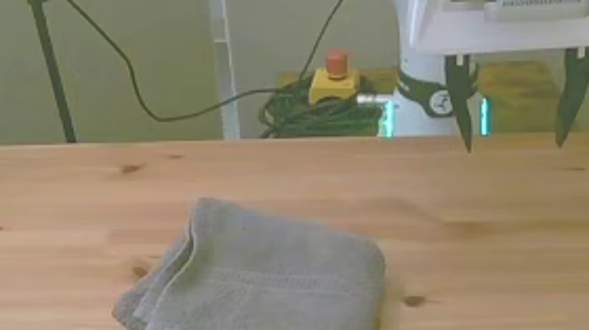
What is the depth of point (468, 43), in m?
0.724
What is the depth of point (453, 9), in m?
0.713
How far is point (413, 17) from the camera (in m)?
0.711
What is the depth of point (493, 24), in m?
0.717
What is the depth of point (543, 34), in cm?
72.2
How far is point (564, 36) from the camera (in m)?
0.723
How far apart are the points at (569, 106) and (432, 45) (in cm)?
14.4
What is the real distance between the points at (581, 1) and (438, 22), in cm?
12.3
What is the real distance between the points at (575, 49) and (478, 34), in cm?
9.0
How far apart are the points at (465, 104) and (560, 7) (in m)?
0.116
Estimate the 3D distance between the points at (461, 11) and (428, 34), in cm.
3.4
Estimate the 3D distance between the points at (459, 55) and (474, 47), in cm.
1.6
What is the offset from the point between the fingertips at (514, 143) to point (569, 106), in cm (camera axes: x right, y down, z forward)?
4.3, -3.3, -2.9
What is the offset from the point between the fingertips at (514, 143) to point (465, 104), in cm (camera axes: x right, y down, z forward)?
-5.2, -3.4, -3.1
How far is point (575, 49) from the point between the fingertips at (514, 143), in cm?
10.5
